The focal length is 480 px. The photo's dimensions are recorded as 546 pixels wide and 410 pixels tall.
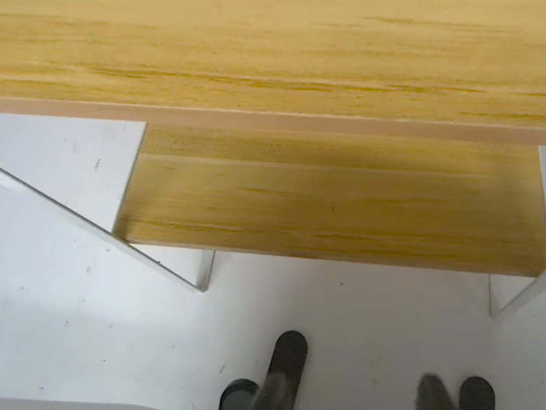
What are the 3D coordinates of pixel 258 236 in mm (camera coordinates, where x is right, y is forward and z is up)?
(-7, 332, -18)

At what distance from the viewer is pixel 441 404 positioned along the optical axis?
3.37 inches

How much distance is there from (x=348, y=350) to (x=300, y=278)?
0.077m

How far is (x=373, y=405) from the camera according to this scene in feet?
1.423

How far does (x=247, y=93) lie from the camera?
16.4 centimetres

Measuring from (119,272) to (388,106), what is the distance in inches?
16.73

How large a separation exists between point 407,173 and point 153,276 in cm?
29.4

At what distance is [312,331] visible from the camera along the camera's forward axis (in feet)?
1.525

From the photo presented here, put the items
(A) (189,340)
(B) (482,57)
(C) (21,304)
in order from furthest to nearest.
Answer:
1. (C) (21,304)
2. (A) (189,340)
3. (B) (482,57)

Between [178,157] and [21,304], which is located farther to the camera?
[21,304]

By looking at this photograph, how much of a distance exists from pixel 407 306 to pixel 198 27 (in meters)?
0.351

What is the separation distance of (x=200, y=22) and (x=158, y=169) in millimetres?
196

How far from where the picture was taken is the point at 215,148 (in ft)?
1.178

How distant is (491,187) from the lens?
0.307m

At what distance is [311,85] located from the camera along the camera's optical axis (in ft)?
0.526

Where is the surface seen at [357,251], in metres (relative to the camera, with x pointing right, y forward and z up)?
(0.057, 0.315, -0.027)

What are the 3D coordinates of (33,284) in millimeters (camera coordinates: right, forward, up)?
(-232, 536, -68)

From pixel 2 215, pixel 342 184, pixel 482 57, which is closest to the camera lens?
pixel 482 57

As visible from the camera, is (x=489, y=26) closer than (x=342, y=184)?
Yes

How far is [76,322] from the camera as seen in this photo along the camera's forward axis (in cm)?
51.5

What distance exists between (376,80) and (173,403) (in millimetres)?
392

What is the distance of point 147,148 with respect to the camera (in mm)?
369

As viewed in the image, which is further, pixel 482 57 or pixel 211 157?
pixel 211 157
